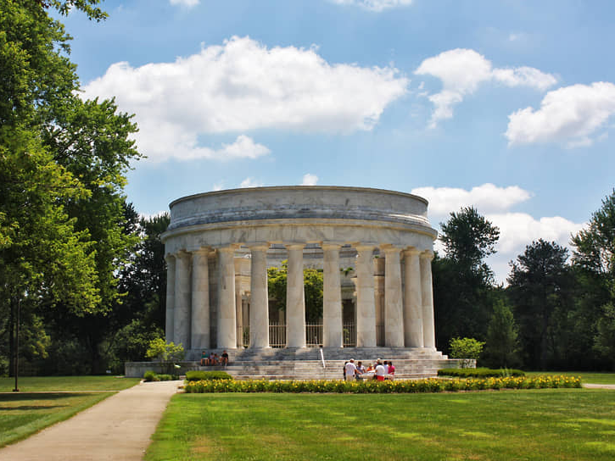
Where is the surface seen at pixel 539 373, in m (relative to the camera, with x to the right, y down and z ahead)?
(23.07, 14.24, 73.74)

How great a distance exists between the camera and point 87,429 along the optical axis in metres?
21.8

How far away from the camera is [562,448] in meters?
17.4

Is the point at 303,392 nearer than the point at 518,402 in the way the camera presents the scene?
No

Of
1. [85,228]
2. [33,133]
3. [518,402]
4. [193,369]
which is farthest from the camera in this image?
[193,369]

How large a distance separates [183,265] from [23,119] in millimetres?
30330

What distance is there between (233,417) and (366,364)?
3097 cm

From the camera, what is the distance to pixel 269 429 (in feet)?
72.1

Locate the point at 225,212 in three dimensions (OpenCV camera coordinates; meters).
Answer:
(-6.89, -1.53, 61.64)

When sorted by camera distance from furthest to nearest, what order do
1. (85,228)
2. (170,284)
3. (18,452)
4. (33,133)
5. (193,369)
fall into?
(170,284) → (193,369) → (85,228) → (33,133) → (18,452)

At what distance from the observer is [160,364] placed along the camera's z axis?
2272 inches

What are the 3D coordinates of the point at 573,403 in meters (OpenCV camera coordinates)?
(10.67, 6.97, 29.75)

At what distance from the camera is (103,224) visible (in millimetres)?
46247

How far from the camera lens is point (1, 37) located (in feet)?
114

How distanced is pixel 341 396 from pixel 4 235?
1788cm

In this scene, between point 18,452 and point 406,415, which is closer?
point 18,452

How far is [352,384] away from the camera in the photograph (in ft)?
133

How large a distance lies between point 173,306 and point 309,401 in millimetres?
37308

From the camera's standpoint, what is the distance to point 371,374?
46.8 meters

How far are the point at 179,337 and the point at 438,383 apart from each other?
31082 mm

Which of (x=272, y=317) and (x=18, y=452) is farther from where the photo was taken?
(x=272, y=317)

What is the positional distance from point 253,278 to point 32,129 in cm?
2542

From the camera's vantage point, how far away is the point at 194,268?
6376 cm
